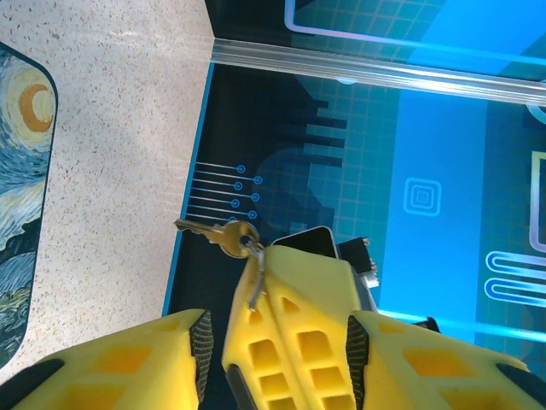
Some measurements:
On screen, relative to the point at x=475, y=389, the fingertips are higher.
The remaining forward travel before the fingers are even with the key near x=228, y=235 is 33 mm.
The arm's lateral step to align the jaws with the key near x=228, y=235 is 18 mm to the left.
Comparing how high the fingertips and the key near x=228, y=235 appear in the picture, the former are lower.
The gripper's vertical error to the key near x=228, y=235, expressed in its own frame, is 9 mm up.
